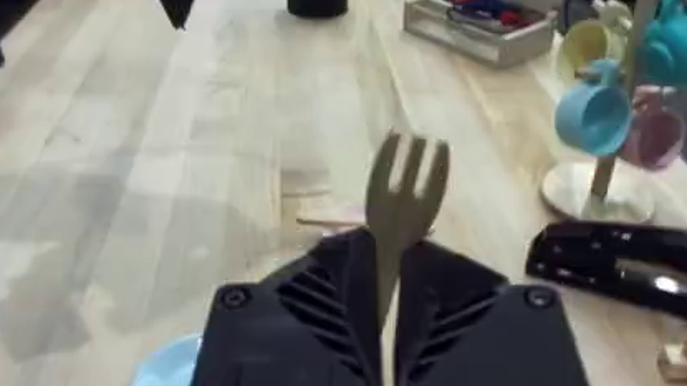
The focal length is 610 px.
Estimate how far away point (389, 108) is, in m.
0.682
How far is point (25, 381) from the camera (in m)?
0.372
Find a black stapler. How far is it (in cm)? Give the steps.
Location: (653, 267)
Edge pixels: (635, 303), (646, 227)
Size in pixels = √((646 − 635)² + (303 − 227)²) = 77 px
Real size ≈ 5.8 cm
Depth = focal length × real size / size in pixels = 610 × 5.8 / 77 = 45.9 cm
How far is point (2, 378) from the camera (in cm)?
37.3
